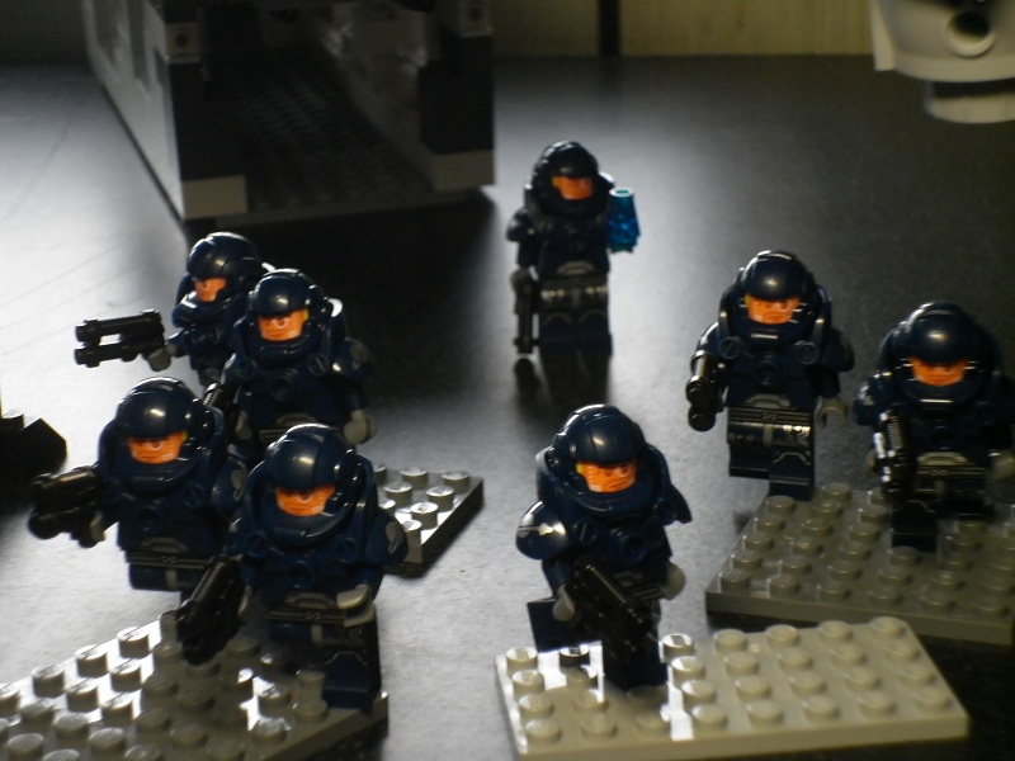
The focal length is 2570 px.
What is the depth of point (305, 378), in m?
0.430
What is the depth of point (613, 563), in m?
0.364
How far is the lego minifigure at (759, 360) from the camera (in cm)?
43.2
